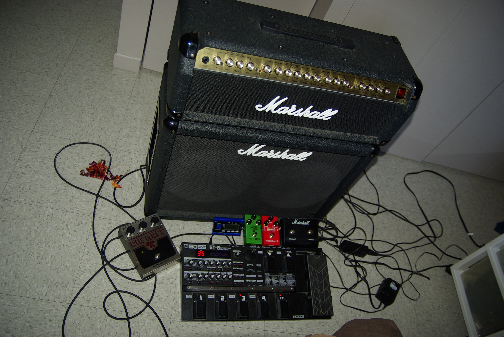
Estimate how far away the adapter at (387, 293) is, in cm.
156.3
